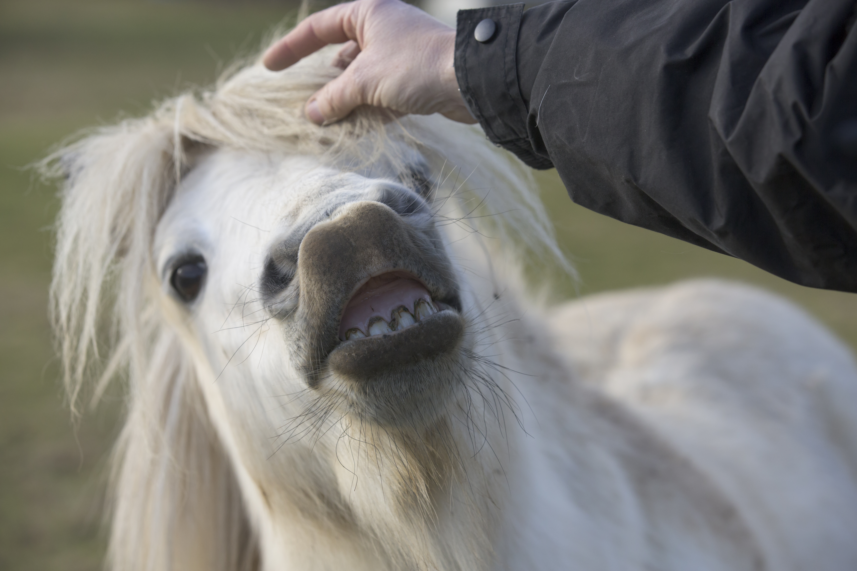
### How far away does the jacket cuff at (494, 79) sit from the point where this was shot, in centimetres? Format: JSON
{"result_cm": 67.9}

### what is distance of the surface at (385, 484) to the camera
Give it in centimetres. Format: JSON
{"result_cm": 70.3}

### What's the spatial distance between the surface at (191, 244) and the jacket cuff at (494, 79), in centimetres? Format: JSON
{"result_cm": 31.3}

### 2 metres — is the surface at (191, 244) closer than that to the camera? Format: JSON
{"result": true}

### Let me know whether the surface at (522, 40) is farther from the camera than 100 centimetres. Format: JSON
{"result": false}

